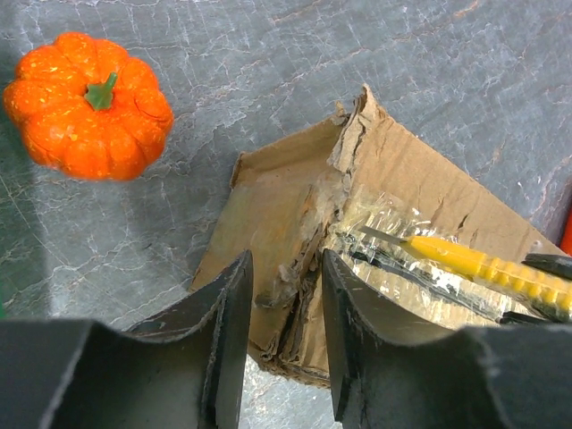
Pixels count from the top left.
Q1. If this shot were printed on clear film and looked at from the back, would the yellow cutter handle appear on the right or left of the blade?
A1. left

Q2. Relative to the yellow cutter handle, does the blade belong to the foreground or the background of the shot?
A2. the background

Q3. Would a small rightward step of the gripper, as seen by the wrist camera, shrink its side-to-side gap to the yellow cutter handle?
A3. yes

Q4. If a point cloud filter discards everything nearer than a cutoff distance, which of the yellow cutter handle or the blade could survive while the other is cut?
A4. the blade

